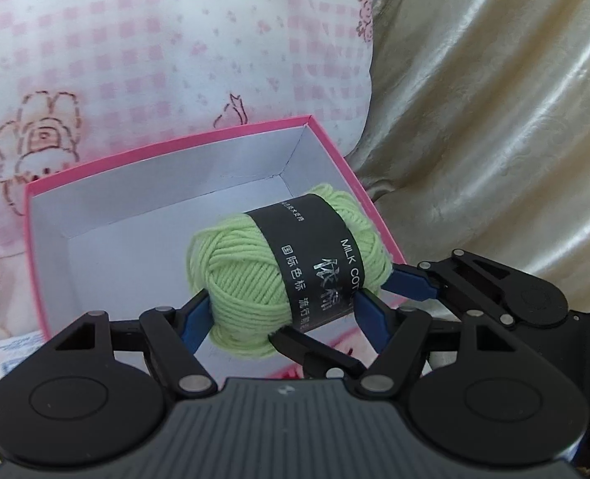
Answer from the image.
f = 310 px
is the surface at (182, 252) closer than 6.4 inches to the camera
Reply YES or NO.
NO
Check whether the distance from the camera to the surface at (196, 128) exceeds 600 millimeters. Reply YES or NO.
NO
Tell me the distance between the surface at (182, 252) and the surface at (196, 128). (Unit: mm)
130 millimeters
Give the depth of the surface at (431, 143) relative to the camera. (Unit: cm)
57.8 centimeters
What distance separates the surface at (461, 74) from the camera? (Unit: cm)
46.7 centimeters
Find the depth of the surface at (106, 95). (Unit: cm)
22.5 centimeters
